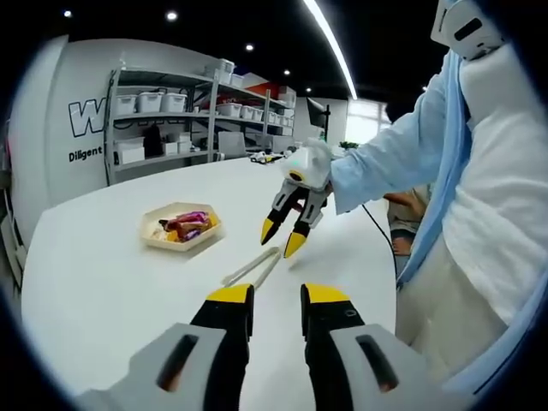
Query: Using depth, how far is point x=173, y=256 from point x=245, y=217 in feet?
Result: ~0.8ft
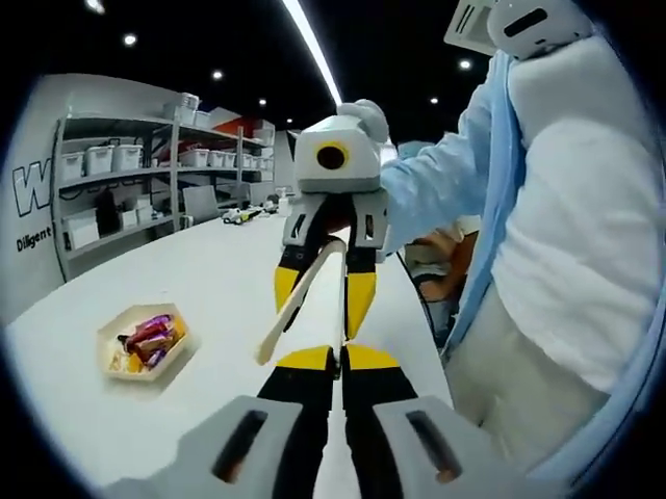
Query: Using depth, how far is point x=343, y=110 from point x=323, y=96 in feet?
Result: ~16.3ft
